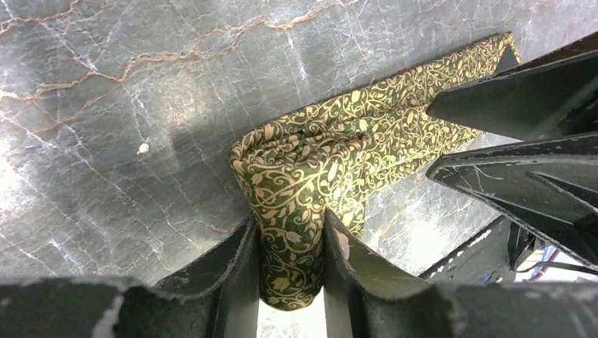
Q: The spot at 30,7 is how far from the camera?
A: The estimated depth of the spot at 30,7 from the camera is 98 mm.
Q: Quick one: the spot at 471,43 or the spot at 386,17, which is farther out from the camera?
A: From the camera's viewpoint, the farther of the spot at 386,17 and the spot at 471,43 is the spot at 471,43.
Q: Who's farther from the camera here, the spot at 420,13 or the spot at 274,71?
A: Comparing how far the spot at 420,13 and the spot at 274,71 are from the camera, the farther is the spot at 420,13.
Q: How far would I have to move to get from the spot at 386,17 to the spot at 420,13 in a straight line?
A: Taking depth into account, the spot at 386,17 and the spot at 420,13 are 31 mm apart.
